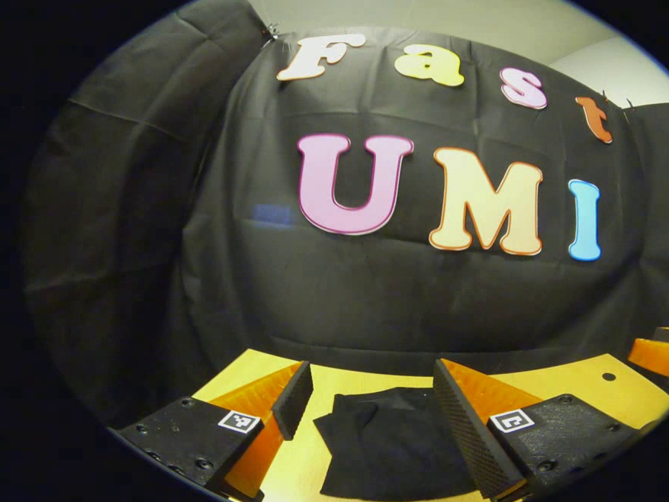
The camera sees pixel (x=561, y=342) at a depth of 419 millimetres.
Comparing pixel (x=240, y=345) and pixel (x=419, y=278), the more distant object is pixel (x=240, y=345).
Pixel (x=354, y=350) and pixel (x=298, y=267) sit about 277 millimetres from each other.
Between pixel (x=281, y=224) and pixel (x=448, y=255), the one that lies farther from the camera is pixel (x=281, y=224).
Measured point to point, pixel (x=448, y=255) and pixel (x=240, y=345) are 652 millimetres apart.
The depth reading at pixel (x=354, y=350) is 565 millimetres.
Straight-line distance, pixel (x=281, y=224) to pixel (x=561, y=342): 902 millimetres.
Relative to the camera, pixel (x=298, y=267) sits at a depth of 601 millimetres.
